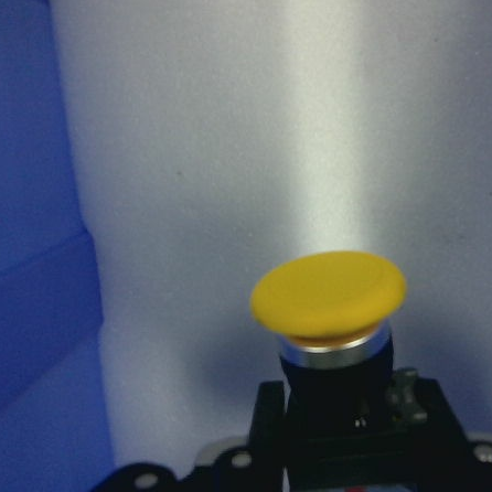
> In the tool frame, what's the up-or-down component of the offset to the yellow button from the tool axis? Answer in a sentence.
Relative to where the jaws point in the wrist view, the yellow button is 4.3 cm up.
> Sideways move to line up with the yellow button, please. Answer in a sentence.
Measured left/right from the fingertips, the yellow button sits 0.6 cm to the left.
